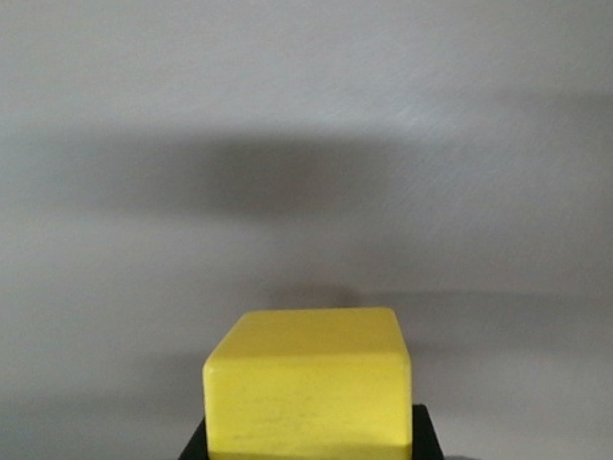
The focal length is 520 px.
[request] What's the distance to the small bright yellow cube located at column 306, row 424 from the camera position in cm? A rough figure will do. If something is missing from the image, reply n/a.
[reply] 13 cm
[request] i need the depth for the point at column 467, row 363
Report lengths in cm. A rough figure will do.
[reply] 20 cm
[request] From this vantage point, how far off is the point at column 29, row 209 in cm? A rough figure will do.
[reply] 21 cm
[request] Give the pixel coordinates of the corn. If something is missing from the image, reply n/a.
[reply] n/a
